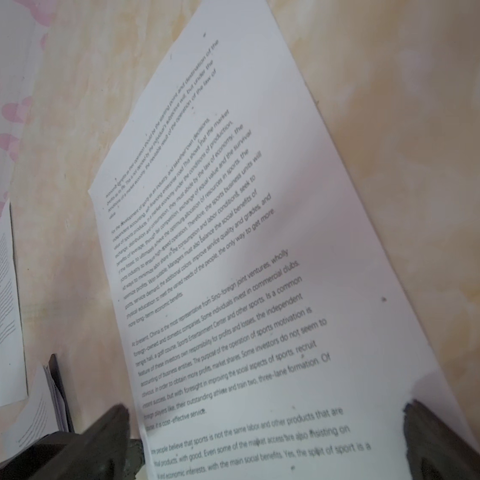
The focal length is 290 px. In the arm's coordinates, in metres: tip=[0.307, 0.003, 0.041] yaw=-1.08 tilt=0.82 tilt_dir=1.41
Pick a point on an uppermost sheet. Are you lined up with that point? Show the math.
Uppermost sheet: pixel (281, 359)
Going straight down, the gripper lands at: (313, 385)
Offset right in the picture ≈ -0.017 m
Offset up in the picture ≈ 0.007 m
Picture right, in the arm's axes = (cos(yaw), sin(yaw)) = (cos(-1.08), sin(-1.08)) = (0.471, -0.882)
Picture up, in the arm's axes = (-sin(yaw), cos(yaw)) = (0.882, 0.471)
Move = offset right × picture right + offset up × picture up = -0.017 × (0.471, -0.882) + 0.007 × (0.882, 0.471) = (-0.002, 0.018) m
Goal = tip + move = (0.307, 0.003) + (-0.002, 0.018) = (0.305, 0.021) m
Length of the move = √((-0.002)² + 0.018²) = 0.018 m
Lined up (within 0.02 m)? 0.018 < 0.02, so yes
